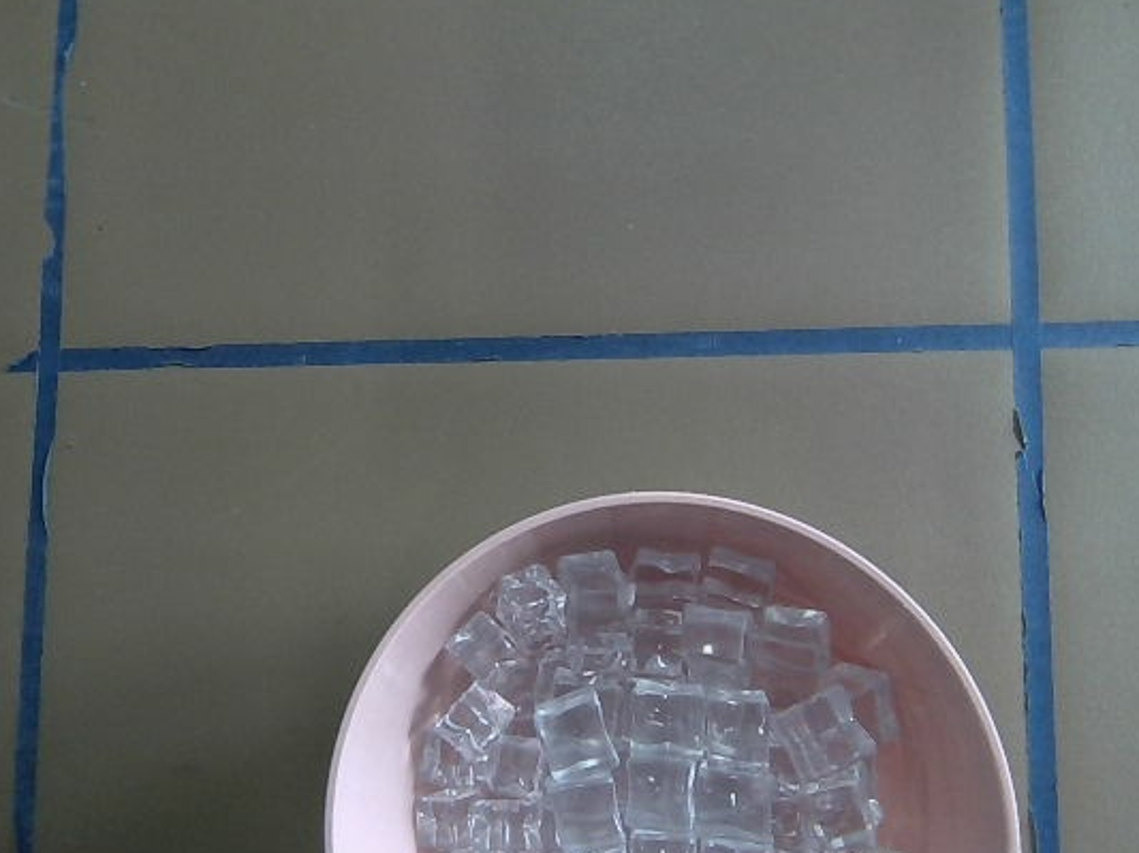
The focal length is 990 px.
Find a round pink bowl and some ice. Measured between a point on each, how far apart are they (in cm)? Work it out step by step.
Round pink bowl: at (943, 777), depth ≈ 31.5 cm
Ice: at (571, 727), depth ≈ 33.7 cm
Difference in the image plane ≈ 11.8 cm
Depth difference = 33.7 - 31.5 = 2.2 cm
Distance = √(difference in the image plane² + depth difference²) = √(11.8² + 2.2²) = 12.0 cm
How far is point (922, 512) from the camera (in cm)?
38.2
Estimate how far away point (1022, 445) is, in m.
0.38
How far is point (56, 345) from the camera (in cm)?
43.0
